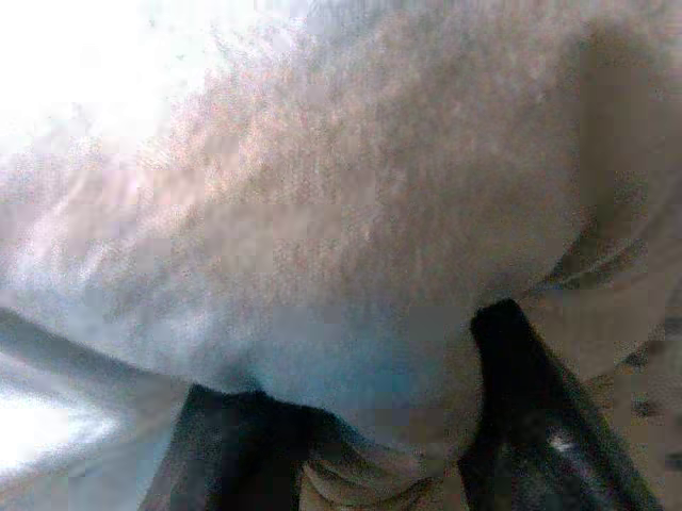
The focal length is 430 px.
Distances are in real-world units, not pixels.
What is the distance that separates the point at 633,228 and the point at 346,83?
53 mm

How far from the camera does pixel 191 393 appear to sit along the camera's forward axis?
2.44 inches

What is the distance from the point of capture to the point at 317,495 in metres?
0.090

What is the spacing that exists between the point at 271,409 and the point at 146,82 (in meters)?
0.046

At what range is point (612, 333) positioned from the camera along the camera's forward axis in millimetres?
99

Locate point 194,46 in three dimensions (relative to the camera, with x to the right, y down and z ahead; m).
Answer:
(-0.018, -0.026, 0.055)

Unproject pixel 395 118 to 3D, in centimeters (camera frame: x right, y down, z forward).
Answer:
(0.7, -1.6, 5.4)

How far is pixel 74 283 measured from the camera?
0.054 metres

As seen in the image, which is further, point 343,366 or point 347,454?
point 347,454

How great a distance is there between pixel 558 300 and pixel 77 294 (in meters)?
0.088

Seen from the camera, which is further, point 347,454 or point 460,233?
point 347,454

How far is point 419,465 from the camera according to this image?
0.069 m

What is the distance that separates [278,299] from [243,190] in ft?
0.046

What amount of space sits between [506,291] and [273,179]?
36mm

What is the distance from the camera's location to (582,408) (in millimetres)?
57

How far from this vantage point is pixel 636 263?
0.084 meters

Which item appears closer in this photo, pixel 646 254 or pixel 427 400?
pixel 427 400

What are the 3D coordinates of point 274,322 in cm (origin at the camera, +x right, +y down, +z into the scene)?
(-0.8, 0.9, 5.3)

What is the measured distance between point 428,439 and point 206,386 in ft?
0.106

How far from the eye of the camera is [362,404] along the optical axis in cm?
5.6

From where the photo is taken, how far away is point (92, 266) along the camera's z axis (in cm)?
5.3
